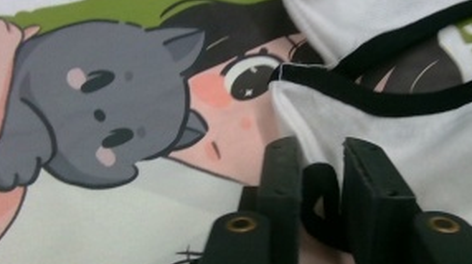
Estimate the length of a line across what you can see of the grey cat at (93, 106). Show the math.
True size: about 6.2 cm
Edges: (7, 106), (187, 106)
Apparent size = 187 - 7 = 180 px
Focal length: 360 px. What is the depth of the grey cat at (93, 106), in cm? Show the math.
Depth = focal length * true size / apparent size = 360 * 6.2 / 180 = 12.4 cm
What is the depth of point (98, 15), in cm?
14.2
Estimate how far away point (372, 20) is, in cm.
13.4
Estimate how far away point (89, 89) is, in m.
0.126
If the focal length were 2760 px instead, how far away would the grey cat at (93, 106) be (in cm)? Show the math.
Depth = focal length * true size / apparent size = 2760 * 6.2 / 180 = 95.1 cm
